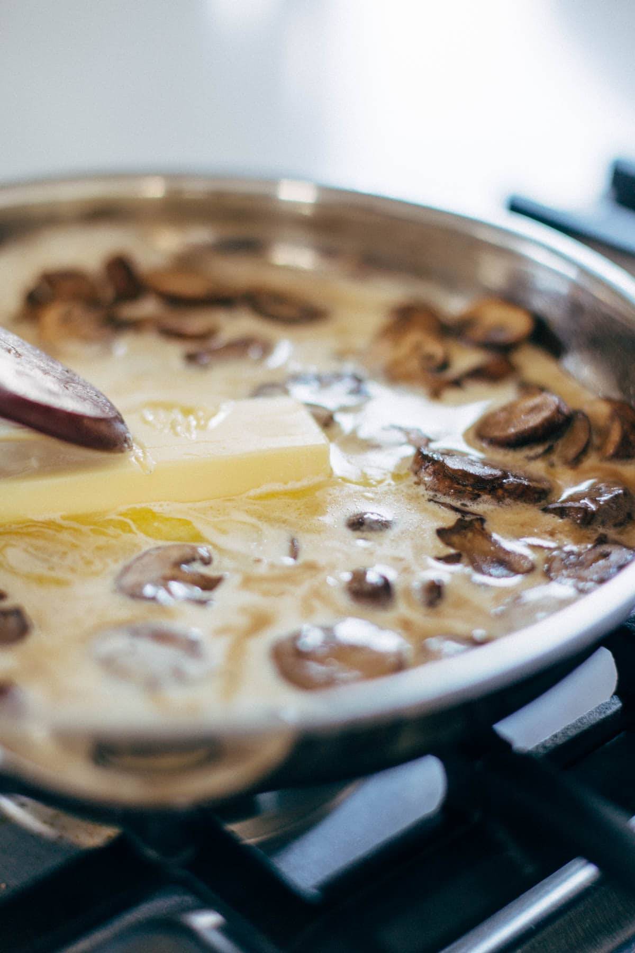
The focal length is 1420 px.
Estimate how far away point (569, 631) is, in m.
0.327
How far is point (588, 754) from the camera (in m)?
0.416
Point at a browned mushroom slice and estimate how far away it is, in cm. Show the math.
Pixel: (339, 654)
Opposite edges: (273, 659), (409, 647)
Apparent span = √((409 − 273)² + (659 − 647)²) = 137 px
True span ≈ 3.6 cm
Distance = focal length × true span ÷ apparent span = 1420 × 3.6 ÷ 137 = 37.3 cm
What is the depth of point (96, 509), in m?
0.443
